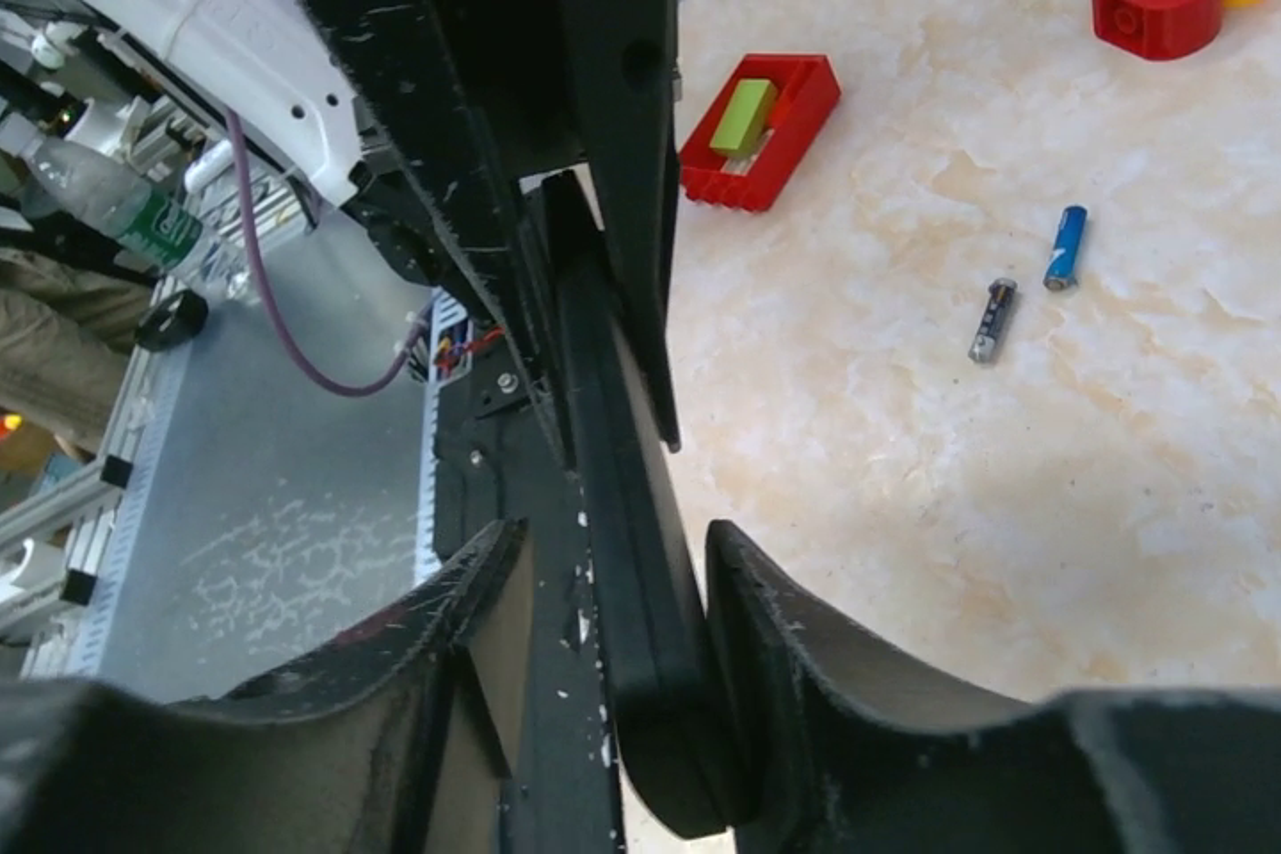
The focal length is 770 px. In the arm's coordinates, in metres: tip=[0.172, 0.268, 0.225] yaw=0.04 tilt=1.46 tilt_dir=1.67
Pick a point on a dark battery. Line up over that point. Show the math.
Dark battery: at (1002, 292)
Where the gripper would land: (875, 739)
Offset right in the picture: about 0.096 m
Offset up in the picture: about 0.188 m
Picture right, in the arm's axes = (cos(yaw), sin(yaw)) = (cos(0.04), sin(0.04)) = (0.999, 0.040)
Picture up, in the arm's axes = (-sin(yaw), cos(yaw)) = (-0.040, 0.999)
Move = offset right * picture right + offset up * picture up = 0.096 * (0.999, 0.040) + 0.188 * (-0.040, 0.999) = (0.088, 0.192) m
Target = tip + move = (0.172, 0.268) + (0.088, 0.192) = (0.260, 0.460) m
Length of the move = sqrt(0.088^2 + 0.192^2) = 0.211 m
Already lined up (within 0.02 m)? 0.211 >= 0.02, so no
